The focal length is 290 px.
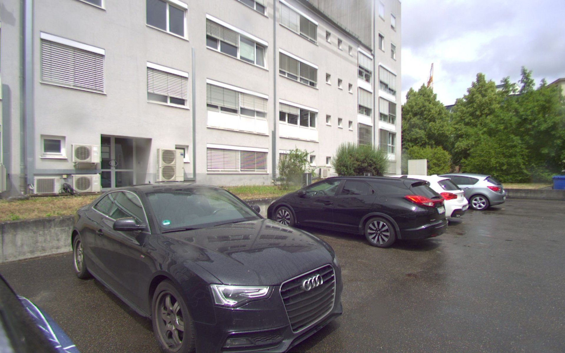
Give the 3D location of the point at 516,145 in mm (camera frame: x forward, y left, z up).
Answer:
(22009, -17893, 2184)

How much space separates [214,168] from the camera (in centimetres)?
1457

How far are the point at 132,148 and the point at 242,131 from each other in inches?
215

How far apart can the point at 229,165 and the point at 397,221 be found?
10.8m

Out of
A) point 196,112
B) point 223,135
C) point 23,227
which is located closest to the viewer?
point 23,227

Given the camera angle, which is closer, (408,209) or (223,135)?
(408,209)

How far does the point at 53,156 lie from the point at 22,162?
88 centimetres

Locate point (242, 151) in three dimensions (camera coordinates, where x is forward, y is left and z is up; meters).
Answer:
(15.87, 1.96, 1.26)

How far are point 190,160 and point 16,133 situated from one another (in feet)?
19.8

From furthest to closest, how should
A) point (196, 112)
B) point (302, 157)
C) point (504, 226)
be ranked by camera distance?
point (302, 157), point (196, 112), point (504, 226)

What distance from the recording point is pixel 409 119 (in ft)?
133

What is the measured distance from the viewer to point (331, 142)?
22343mm

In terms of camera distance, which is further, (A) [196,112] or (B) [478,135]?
(B) [478,135]

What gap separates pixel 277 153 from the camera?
17.8 m

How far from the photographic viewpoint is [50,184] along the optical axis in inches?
366

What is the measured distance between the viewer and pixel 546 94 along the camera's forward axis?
23215 millimetres

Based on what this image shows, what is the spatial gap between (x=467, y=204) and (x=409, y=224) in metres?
4.10

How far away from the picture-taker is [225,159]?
15039mm

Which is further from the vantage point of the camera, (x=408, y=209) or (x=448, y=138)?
(x=448, y=138)

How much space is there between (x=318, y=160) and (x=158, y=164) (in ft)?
39.1

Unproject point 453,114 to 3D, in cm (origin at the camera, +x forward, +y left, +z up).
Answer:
(4545, -2719, 911)

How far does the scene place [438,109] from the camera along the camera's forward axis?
39.4 meters

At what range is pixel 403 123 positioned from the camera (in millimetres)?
40438
